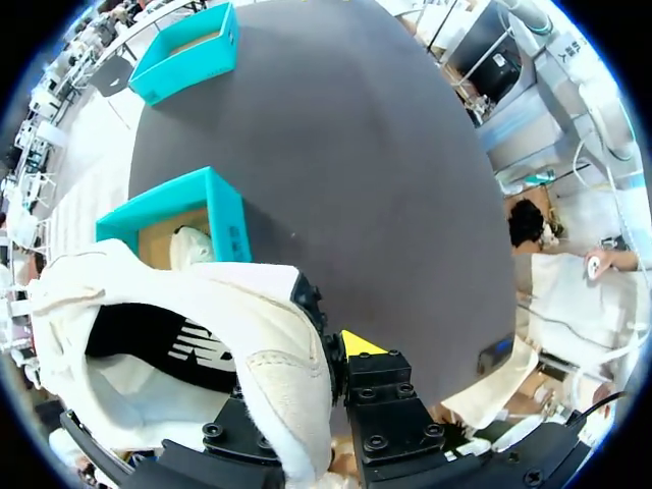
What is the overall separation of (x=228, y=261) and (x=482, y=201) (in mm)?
568

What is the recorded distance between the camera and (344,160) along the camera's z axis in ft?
1.341

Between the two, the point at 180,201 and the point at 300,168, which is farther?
the point at 300,168

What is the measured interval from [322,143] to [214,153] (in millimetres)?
236

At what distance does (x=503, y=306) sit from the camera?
0.418 metres

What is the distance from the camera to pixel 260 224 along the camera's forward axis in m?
0.393

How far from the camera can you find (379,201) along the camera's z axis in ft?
1.340

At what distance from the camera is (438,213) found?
41.6 centimetres

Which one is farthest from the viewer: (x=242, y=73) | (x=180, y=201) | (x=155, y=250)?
(x=242, y=73)

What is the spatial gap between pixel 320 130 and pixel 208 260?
33.7 centimetres

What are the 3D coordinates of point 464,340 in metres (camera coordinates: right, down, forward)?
(0.338, 0.220, 0.407)

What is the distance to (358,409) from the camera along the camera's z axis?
59 mm

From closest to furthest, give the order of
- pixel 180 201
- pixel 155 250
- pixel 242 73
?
1. pixel 180 201
2. pixel 155 250
3. pixel 242 73

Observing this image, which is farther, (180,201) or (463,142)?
(463,142)

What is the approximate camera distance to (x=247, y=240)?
386 millimetres

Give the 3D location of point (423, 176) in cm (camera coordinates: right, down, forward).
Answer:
(21.7, -15.9, 41.8)

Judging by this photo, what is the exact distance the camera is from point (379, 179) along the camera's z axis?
1.348 ft

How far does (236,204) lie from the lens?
0.361m

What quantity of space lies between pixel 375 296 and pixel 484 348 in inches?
14.59

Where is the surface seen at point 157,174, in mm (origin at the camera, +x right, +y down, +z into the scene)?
(-402, -181, 382)

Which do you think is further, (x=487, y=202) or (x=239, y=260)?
(x=487, y=202)

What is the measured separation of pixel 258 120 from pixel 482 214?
1.886 ft

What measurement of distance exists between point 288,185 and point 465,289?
446 millimetres
